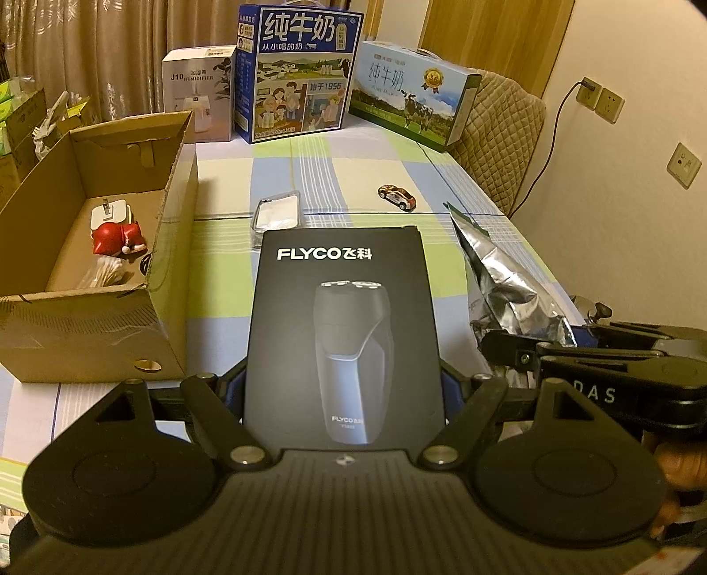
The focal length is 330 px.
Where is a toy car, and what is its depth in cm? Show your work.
Pixel: (398, 196)
Edge pixels: (380, 186), (415, 206)
Span in the image = √((415 − 380)² + (206 − 186)²) = 40 px
Physical span ≈ 6.6 cm
Distance = focal length × physical span ÷ span in the image = 330 × 6.6 ÷ 40 = 54.5 cm
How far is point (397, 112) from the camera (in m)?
0.706
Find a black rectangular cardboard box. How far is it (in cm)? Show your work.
Pixel: (344, 354)
Edge pixels: (249, 343), (437, 343)
Span in the image = 437 − 249 = 188 px
Physical span ≈ 7.2 cm
Distance = focal length × physical span ÷ span in the image = 330 × 7.2 ÷ 188 = 12.6 cm
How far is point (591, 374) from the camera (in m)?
0.104
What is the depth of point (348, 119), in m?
0.754
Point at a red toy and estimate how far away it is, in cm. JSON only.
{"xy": [114, 240], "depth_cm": 32.6}
